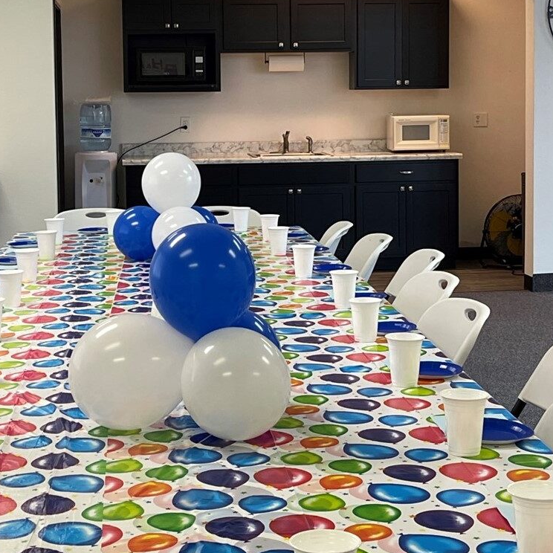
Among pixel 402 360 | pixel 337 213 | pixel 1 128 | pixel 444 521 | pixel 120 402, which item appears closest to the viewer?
pixel 444 521

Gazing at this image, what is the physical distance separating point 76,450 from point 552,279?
6.09m

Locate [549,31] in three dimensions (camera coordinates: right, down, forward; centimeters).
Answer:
(195, -175, 710)

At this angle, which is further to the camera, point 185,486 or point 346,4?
point 346,4

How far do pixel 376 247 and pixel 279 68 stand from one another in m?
4.39

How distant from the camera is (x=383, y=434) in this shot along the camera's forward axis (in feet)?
5.95

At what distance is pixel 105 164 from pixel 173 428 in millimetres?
6073

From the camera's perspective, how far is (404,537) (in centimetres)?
136

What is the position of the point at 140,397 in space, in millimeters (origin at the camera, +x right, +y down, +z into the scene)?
(-246, 218, 1785)

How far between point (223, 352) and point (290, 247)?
8.36 ft

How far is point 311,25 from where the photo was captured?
8.13m

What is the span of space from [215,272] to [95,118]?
20.8 feet

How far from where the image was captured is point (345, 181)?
8054 millimetres

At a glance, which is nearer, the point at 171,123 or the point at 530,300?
the point at 530,300

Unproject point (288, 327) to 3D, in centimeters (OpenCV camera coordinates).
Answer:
(3, 14, 273)

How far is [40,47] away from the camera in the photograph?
21.9 ft

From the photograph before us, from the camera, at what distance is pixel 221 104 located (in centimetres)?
851

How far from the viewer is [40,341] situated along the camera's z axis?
2572 millimetres

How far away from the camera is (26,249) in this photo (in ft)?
11.4

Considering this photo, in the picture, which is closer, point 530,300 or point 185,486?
point 185,486

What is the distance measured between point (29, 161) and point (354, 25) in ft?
9.98

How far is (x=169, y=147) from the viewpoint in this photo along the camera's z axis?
27.7 ft

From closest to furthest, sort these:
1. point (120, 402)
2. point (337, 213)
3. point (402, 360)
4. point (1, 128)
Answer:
point (120, 402)
point (402, 360)
point (1, 128)
point (337, 213)
